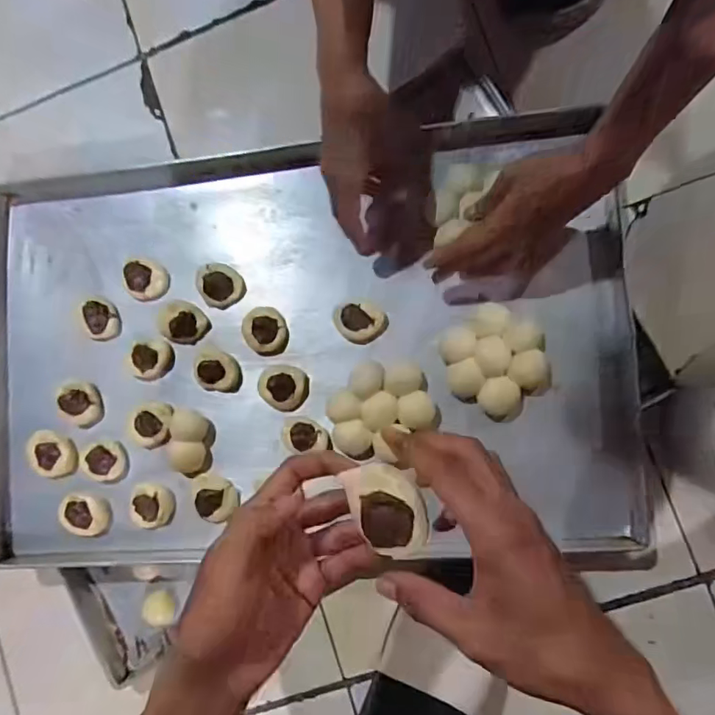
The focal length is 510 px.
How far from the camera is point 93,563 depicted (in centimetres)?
57.3

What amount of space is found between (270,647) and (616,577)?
40.4 cm

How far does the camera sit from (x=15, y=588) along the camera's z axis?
0.625 meters

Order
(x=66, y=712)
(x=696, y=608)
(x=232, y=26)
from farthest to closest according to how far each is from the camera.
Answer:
(x=232, y=26) > (x=66, y=712) > (x=696, y=608)

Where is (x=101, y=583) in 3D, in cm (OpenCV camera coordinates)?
(-30.3, 26.8, 58.9)

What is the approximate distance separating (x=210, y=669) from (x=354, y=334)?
1.156 ft

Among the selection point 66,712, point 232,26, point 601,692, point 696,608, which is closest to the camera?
point 601,692

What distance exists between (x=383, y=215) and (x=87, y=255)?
1.158 feet

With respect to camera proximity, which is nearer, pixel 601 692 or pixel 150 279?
pixel 601 692

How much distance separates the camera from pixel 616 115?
0.432 m

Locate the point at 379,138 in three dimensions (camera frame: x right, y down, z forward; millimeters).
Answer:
(20, -202, 488)

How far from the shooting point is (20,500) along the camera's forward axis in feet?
1.911

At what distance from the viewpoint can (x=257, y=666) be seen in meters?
0.295

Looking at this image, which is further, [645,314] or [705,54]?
[645,314]

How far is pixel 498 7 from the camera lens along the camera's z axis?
62.1 centimetres

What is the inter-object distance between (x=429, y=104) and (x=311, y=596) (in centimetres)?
54.5

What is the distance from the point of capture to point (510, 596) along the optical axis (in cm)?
26.0

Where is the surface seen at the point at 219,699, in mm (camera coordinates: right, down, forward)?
(-79, 196, 282)

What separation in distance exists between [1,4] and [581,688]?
1.124 meters

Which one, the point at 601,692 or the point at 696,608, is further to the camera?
the point at 696,608

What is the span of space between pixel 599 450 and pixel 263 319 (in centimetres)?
37.9

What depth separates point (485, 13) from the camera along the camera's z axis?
622 millimetres

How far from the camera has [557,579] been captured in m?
0.258
